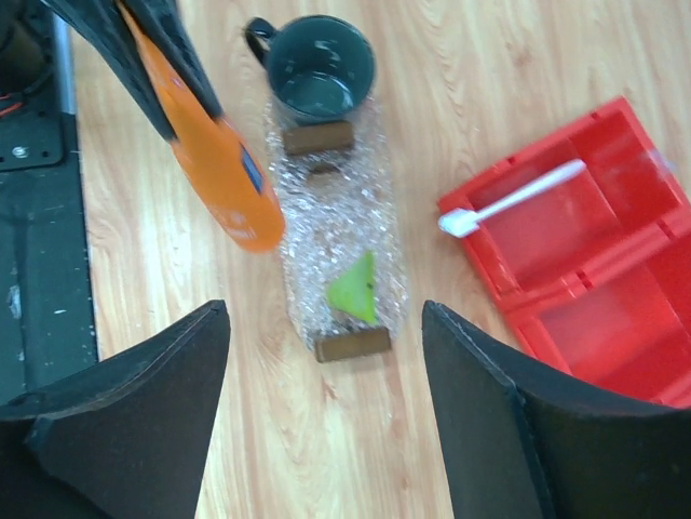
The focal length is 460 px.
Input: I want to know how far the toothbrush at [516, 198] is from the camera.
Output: About 0.437 metres
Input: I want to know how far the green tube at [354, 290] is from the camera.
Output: About 0.312 metres
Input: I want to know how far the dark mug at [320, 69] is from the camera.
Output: About 0.451 metres
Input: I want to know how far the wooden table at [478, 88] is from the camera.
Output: About 0.489 metres
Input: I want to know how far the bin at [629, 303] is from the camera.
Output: About 0.476 metres
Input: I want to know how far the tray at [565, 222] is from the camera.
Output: About 0.480 metres
